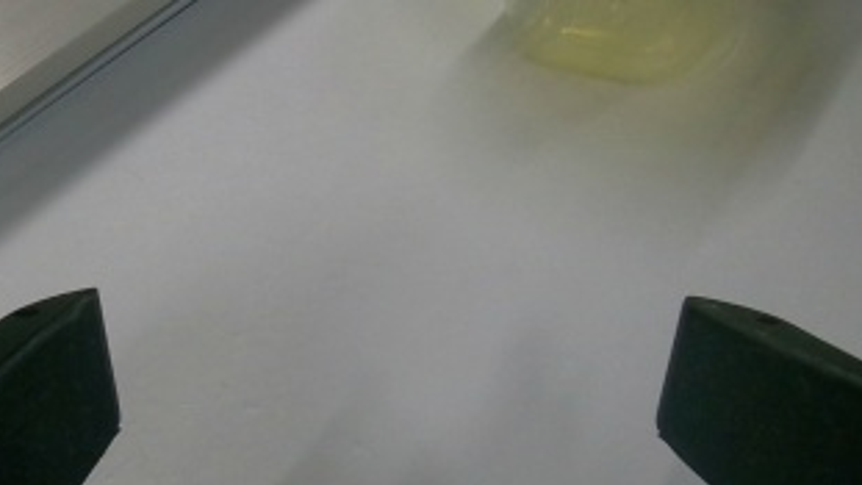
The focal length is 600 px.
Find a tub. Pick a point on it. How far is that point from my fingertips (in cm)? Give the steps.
Where the fingertips would meet: at (400, 343), depth ≈ 11.2 cm
Tub: at (625, 34), depth ≈ 20.8 cm
Ahead = object depth - fingertip depth = 20.8 - 11.2 = 9.6 cm
Right of the fingertips ≈ 8.7 cm
Down from the fingertips ≈ -10.6 cm
Distance = √(ahead² + right² + down²) = √(9.6² + 8.7² + (-10.6)²) = 16.7 cm
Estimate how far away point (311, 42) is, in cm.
22.5
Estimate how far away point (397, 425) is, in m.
0.143
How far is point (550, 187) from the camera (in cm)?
17.7
